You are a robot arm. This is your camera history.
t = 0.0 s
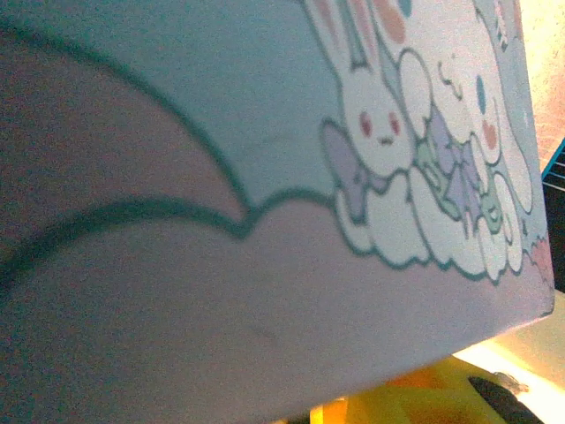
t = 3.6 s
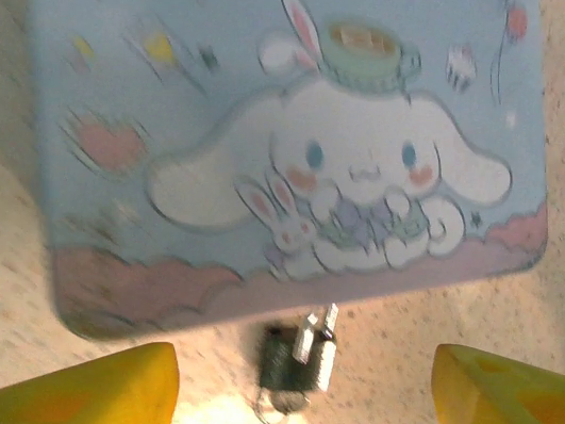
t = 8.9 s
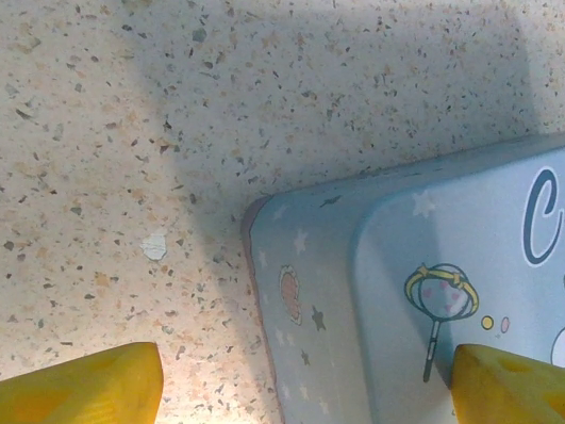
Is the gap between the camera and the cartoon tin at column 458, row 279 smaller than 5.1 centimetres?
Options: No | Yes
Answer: No
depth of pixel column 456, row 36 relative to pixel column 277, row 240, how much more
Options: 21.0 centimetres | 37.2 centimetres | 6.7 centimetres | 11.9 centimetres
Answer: 6.7 centimetres
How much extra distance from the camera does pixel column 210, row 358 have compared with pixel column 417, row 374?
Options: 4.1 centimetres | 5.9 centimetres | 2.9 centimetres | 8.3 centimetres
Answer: 5.9 centimetres
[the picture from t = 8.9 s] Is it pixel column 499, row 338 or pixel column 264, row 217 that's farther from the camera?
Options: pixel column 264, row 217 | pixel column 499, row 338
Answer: pixel column 264, row 217
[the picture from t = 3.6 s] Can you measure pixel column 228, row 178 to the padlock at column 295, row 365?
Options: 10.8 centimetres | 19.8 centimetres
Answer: 10.8 centimetres
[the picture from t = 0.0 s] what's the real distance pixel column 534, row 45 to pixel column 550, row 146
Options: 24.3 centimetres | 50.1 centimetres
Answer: 24.3 centimetres
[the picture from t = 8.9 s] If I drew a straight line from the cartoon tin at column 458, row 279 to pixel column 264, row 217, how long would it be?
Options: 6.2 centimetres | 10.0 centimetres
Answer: 6.2 centimetres
